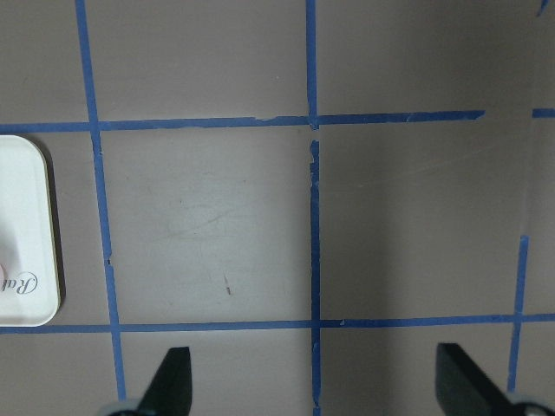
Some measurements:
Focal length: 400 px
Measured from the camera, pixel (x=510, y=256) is 46.6 cm away.
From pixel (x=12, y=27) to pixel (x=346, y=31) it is 35.3 cm.
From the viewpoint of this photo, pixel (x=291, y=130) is 44.1 cm away.
